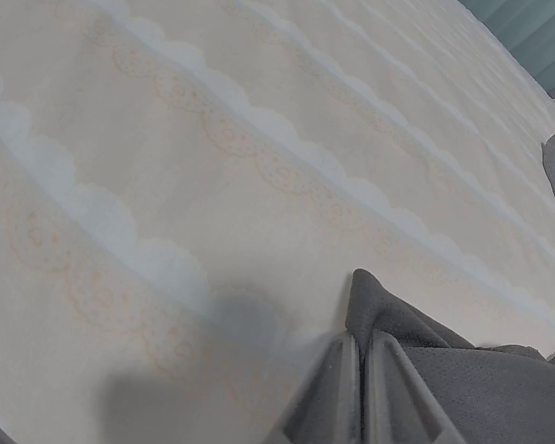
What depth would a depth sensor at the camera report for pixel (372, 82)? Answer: 6.8 in
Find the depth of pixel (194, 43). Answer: 5.1 in
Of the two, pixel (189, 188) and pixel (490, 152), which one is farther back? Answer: pixel (490, 152)
